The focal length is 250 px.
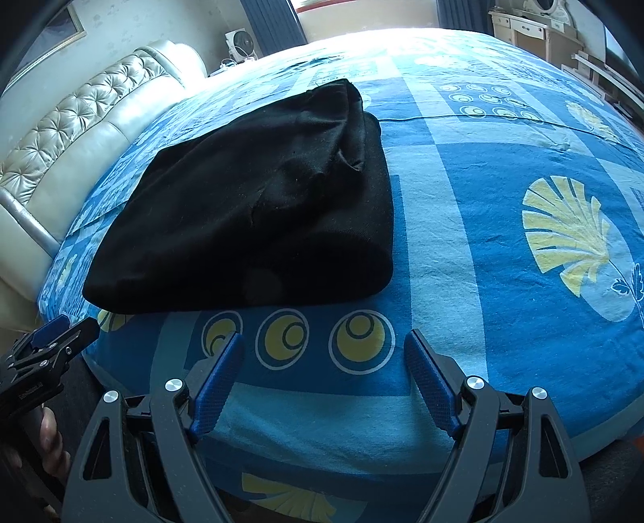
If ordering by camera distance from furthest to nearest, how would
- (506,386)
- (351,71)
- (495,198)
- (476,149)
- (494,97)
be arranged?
(351,71) > (494,97) > (476,149) > (495,198) > (506,386)

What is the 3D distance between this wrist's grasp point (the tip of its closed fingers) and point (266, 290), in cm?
4.4

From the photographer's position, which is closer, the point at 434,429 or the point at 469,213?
the point at 434,429

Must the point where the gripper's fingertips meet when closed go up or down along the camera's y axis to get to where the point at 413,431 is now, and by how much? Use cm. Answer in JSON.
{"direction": "down", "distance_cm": 4.0}

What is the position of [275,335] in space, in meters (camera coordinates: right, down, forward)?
(-0.030, 0.039, 0.141)

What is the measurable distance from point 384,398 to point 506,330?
0.244ft

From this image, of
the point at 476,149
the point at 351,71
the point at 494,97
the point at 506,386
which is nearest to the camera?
the point at 506,386

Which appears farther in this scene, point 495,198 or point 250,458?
point 495,198

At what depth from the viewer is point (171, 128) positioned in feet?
2.05

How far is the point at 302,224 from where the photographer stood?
0.12 meters

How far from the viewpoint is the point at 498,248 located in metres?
0.13

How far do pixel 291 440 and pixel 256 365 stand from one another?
48mm

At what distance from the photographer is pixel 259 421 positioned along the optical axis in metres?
0.11

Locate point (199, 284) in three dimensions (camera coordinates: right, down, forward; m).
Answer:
(-0.078, 0.009, 0.139)

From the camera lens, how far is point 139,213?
19.3cm

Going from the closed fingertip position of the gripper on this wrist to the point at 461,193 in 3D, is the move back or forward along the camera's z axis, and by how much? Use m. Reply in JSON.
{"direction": "forward", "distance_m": 0.027}

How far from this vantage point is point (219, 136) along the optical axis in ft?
0.66

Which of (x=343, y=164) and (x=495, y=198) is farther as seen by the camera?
(x=495, y=198)

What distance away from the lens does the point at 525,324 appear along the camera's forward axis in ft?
0.33

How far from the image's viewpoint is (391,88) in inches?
11.24

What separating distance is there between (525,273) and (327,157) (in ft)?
0.45

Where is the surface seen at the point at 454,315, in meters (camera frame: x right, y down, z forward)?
(0.069, 0.025, 0.117)

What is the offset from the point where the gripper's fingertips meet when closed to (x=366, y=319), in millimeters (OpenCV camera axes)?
(21, -10, 2)

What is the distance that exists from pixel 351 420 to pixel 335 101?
217mm

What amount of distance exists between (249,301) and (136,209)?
17.8 cm

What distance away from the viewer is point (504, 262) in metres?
0.12

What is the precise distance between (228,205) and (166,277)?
6.3 cm
